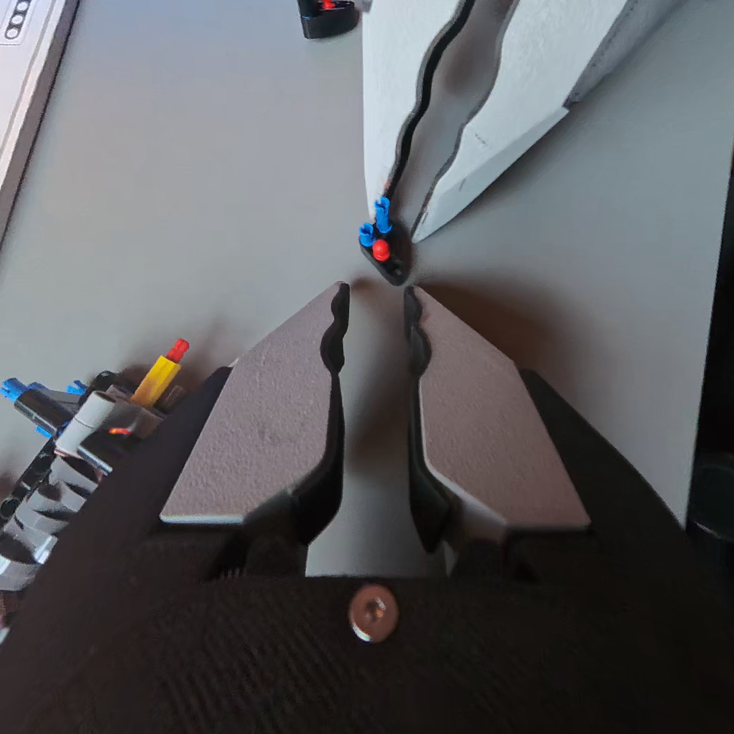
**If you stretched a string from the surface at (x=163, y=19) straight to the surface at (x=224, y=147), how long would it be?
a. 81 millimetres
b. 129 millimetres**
a. 81 millimetres

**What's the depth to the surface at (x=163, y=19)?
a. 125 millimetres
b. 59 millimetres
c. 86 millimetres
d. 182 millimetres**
d. 182 millimetres

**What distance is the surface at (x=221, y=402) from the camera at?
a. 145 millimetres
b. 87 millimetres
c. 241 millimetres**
b. 87 millimetres

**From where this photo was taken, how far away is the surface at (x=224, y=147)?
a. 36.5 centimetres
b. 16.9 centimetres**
b. 16.9 centimetres

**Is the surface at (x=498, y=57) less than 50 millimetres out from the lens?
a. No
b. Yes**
a. No

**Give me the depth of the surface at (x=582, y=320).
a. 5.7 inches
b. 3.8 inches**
a. 5.7 inches

